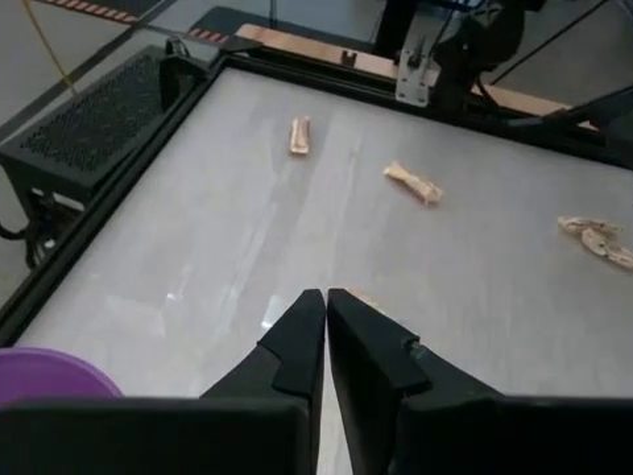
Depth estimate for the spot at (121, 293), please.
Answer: It's roughly 38.8 cm from the lens.
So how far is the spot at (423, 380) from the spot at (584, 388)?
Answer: The distance is about 43.9 cm.
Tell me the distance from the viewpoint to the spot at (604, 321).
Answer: It's roughly 47.4 cm from the lens.
